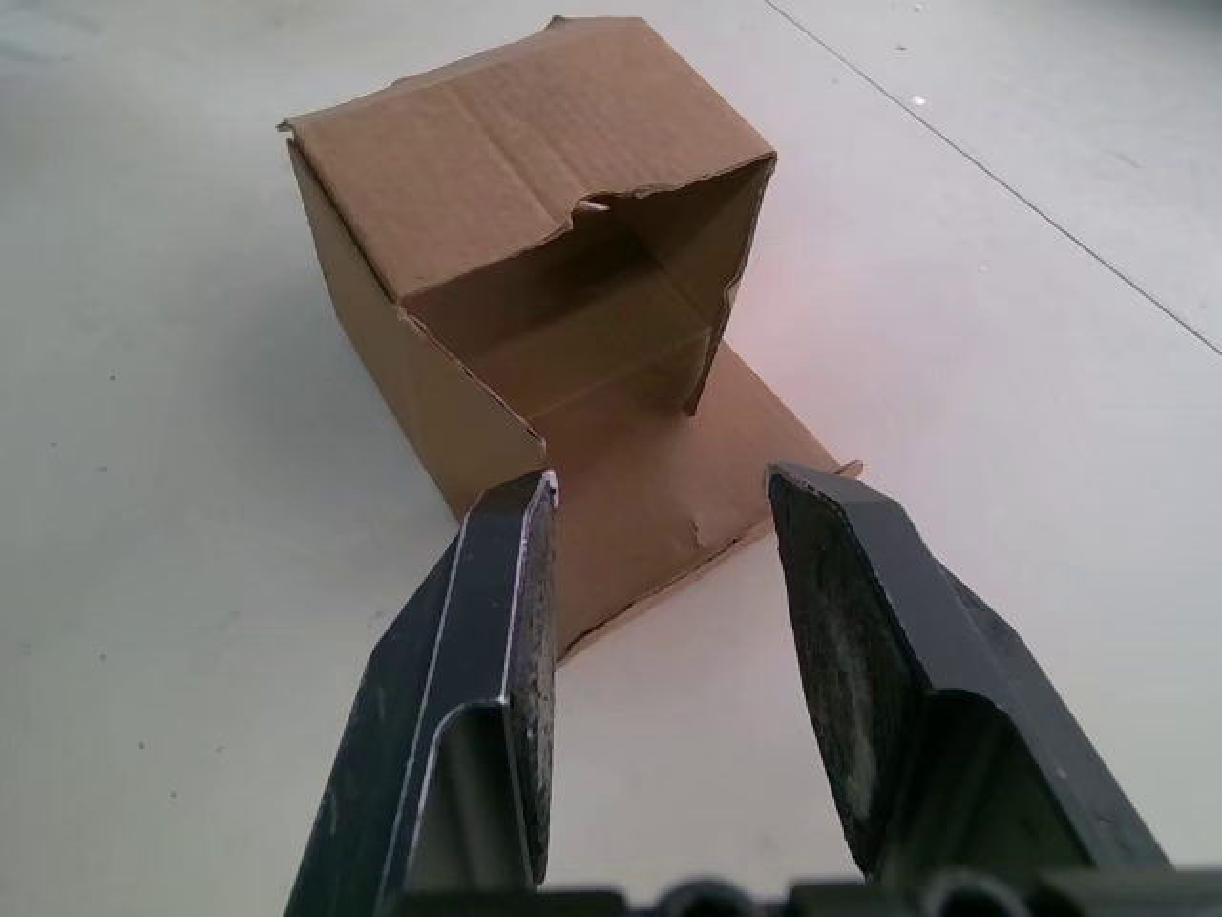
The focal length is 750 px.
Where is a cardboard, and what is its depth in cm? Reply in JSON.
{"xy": [531, 211], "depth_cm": 16.7}
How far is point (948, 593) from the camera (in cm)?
6.6
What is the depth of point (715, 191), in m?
0.197
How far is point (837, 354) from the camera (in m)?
0.235
